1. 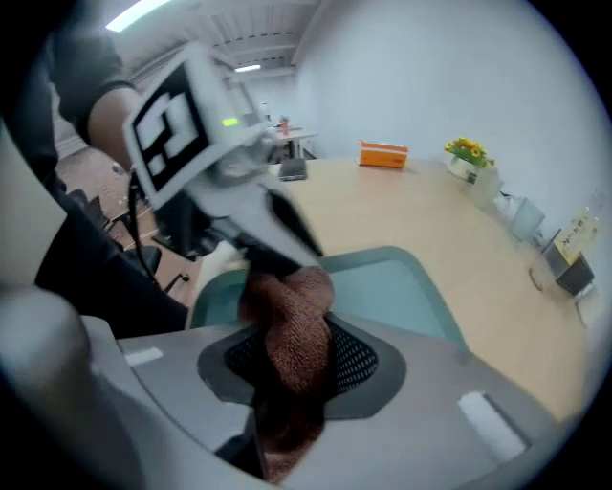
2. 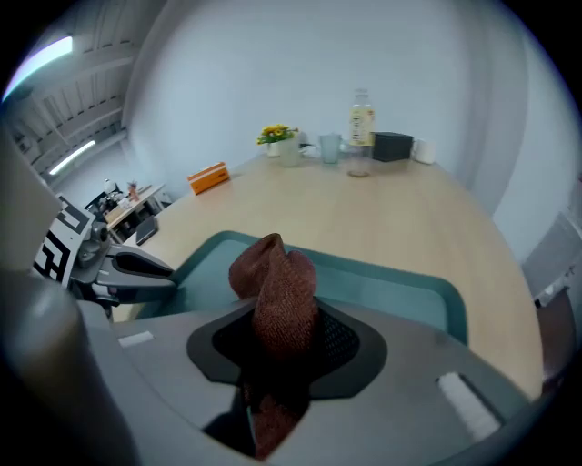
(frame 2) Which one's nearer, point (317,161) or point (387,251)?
Point (387,251)

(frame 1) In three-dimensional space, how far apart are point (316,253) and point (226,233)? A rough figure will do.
9 cm

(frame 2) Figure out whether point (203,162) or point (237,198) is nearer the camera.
Point (237,198)

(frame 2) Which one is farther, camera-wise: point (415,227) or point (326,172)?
Point (326,172)

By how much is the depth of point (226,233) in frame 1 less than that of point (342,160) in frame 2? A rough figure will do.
38 cm

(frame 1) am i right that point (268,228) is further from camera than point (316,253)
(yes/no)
No

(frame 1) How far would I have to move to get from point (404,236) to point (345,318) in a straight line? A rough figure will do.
17 cm

